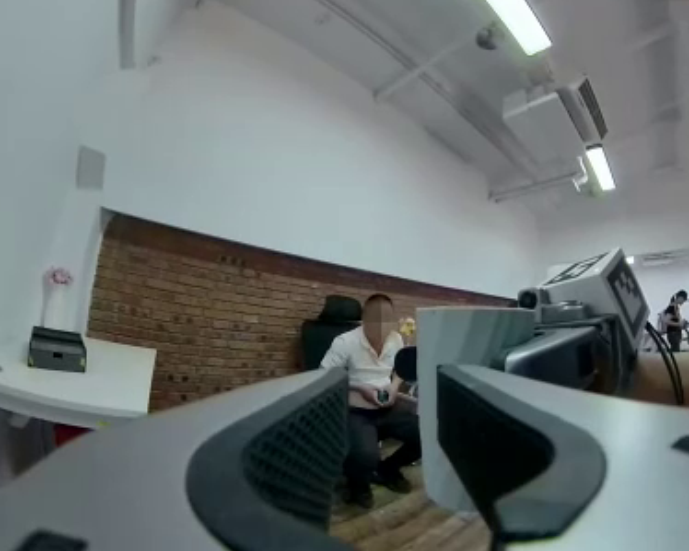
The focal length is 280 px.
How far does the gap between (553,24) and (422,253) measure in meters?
2.176

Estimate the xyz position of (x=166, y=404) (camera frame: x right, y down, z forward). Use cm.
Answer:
(-102.1, 74.0, 145.4)

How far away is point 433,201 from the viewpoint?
250.0 centimetres

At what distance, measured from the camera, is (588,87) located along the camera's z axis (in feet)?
3.951

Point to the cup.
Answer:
(468, 332)

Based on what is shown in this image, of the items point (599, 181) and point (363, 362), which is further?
point (599, 181)

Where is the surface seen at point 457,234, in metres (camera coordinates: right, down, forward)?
(1.176, -0.414, 2.714)

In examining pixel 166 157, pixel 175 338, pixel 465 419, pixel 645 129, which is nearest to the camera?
pixel 465 419

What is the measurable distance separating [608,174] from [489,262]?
1772 millimetres

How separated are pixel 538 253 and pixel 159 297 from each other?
4.925 metres

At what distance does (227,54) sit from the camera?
1.441m

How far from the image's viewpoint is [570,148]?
179.5cm

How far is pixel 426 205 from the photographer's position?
2.444 metres

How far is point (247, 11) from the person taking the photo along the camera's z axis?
4.731 feet

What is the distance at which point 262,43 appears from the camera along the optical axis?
1.551 meters

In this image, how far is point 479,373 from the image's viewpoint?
0.088 metres

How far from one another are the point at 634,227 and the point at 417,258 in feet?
11.215

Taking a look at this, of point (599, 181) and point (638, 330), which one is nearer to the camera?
point (638, 330)
